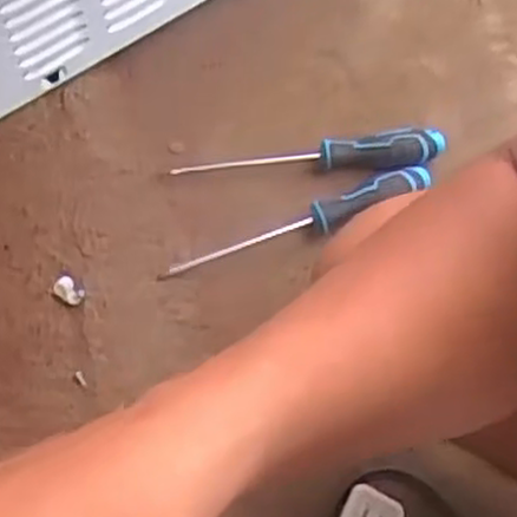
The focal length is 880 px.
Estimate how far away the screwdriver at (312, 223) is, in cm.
79.9
